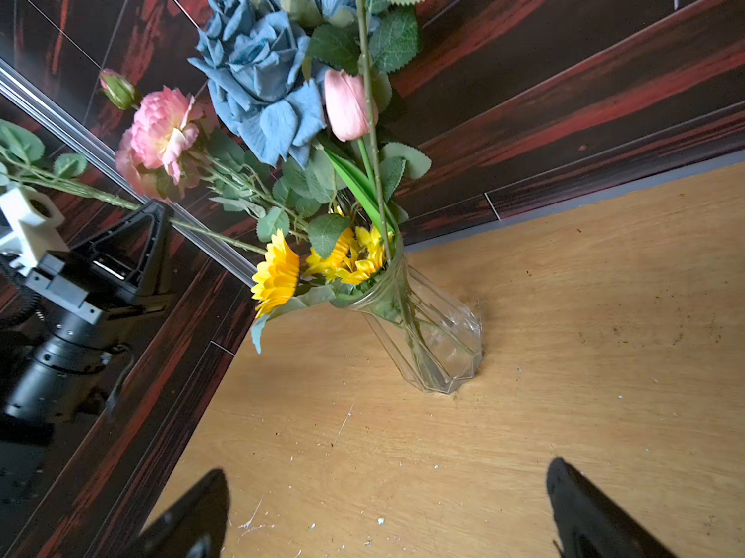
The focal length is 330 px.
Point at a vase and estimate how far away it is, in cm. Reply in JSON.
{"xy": [427, 327], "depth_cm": 36.3}
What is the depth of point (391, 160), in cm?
29.7
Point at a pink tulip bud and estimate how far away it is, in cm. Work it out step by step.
Position in the image: (344, 87)
Opposite edges: (326, 106), (365, 103)
Apparent size = √((365 − 326)² + (106 − 103)²) = 39 px
Real size ≈ 2.9 cm
Depth = focal length × real size ÷ apparent size = 330 × 2.9 ÷ 39 = 24.5 cm
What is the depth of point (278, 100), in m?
0.259
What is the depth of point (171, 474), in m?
0.688
